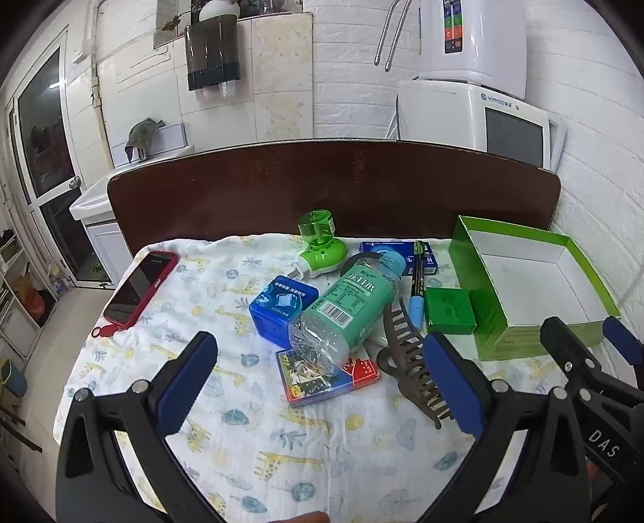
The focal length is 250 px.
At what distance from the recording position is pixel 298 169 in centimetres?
30.8

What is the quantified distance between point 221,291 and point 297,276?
0.356ft

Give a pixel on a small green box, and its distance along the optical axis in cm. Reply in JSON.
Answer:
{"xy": [449, 310], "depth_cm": 25.9}

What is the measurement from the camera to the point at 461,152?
28.0 cm

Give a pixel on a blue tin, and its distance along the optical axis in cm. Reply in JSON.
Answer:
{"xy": [278, 308], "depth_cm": 23.0}

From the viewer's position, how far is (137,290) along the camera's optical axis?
12.08 inches

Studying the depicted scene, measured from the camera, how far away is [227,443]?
16.6 cm

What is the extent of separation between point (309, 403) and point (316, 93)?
0.81m

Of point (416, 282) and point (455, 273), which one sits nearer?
point (416, 282)

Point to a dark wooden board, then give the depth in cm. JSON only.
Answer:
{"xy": [330, 193], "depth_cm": 32.9}

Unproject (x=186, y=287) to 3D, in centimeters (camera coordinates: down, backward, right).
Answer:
(3.4, -32.6, -20.4)

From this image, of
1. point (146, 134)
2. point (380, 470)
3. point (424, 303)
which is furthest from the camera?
point (146, 134)

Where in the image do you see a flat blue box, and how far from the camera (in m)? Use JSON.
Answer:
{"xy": [429, 262], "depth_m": 0.328}

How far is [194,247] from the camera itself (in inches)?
14.13

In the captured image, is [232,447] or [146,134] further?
[146,134]

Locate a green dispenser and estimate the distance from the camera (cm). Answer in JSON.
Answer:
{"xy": [320, 245], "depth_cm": 32.2}

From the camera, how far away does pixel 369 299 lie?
21.1 centimetres

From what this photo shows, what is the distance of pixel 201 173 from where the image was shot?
0.31 metres

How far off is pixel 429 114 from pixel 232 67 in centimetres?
58.0

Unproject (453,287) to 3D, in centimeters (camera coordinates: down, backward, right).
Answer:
(3.3, -31.3, 18.3)

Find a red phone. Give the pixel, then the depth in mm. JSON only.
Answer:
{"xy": [141, 287], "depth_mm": 312}

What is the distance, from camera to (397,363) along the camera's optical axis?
0.20 m

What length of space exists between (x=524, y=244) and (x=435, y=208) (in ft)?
0.64
